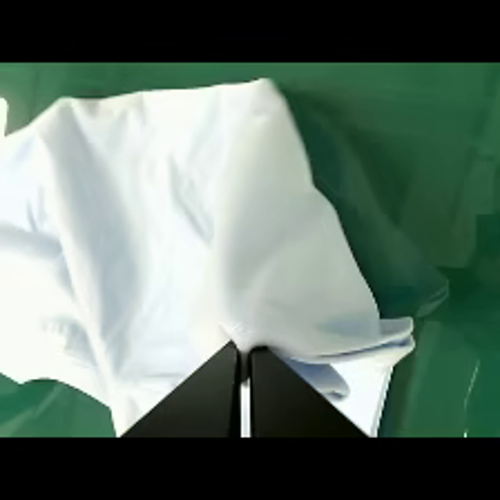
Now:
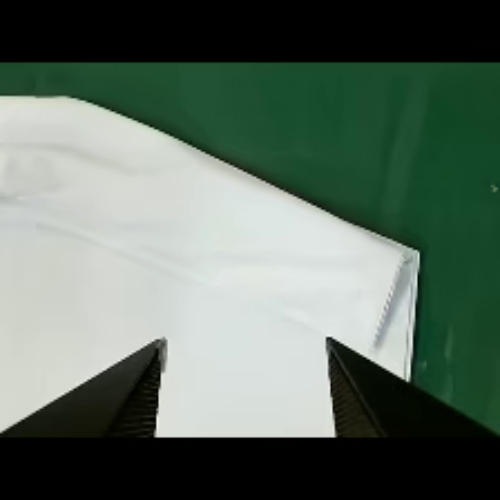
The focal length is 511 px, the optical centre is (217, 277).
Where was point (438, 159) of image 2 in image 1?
out of view
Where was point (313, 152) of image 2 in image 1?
out of view
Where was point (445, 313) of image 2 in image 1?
out of view
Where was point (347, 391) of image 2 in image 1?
on the gripper
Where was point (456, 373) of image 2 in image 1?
out of view
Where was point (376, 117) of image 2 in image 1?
out of view
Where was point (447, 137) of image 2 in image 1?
out of view
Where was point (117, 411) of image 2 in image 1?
on the gripper
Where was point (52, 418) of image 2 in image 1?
on the gripper
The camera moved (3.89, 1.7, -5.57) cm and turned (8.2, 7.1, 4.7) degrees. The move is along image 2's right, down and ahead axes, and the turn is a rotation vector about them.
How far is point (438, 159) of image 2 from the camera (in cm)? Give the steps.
In image 1: out of view, so can't triangulate
Depth by eye ≈ 36.2 cm
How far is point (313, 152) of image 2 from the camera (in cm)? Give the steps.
In image 1: out of view, so can't triangulate
Depth by eye ≈ 38.8 cm
